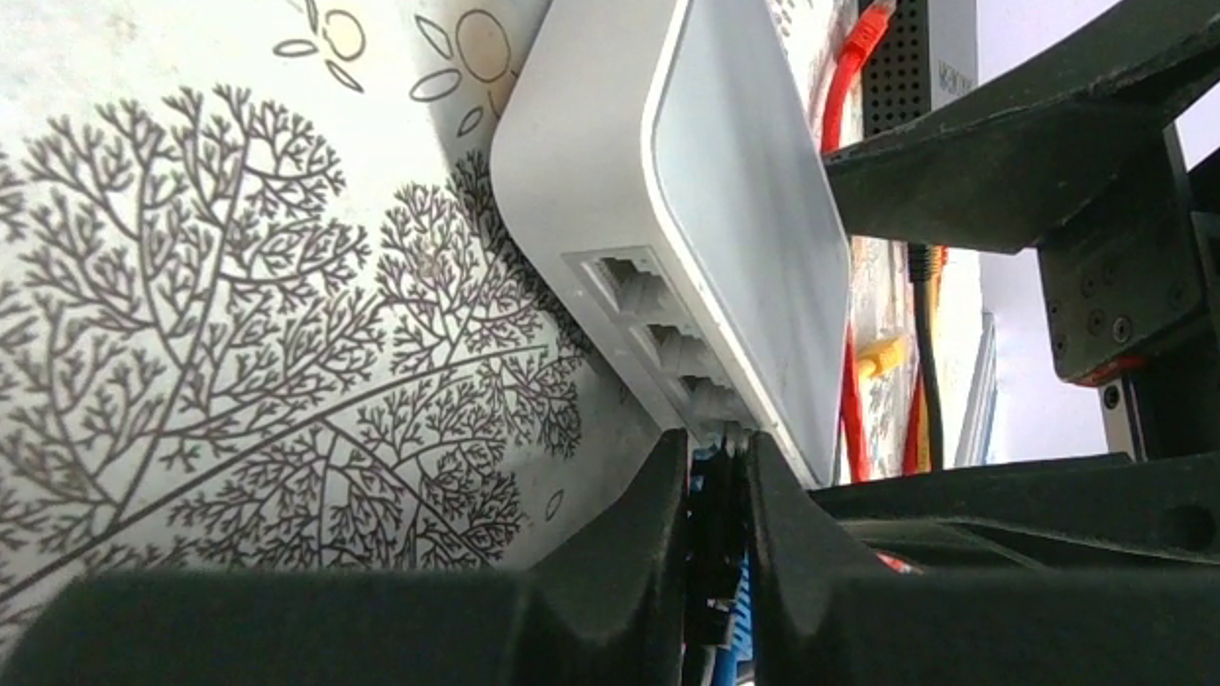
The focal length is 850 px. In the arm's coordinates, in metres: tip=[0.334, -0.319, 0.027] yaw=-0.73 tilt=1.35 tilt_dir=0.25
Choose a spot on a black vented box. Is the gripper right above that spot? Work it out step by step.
Black vented box: at (922, 67)
Where the gripper would land: (720, 439)
Error right in the picture ≈ 0.160 m
Error up in the picture ≈ 0.126 m
Picture right, in the arm's axes = (cos(yaw), sin(yaw)) = (cos(-0.73), sin(-0.73)) = (0.745, -0.667)
Picture up, in the arm's axes = (-sin(yaw), cos(yaw)) = (0.667, 0.745)
Move = error right · picture right + error up · picture up = 0.160 · (0.745, -0.667) + 0.126 · (0.667, 0.745) = (0.203, -0.013) m
Target = tip + move = (0.334, -0.319) + (0.203, -0.013) = (0.537, -0.332) m
Distance to move = √(0.203² + (-0.013)²) = 0.203 m
Lined up (within 0.02 m)? 0.203 ≥ 0.02, so no
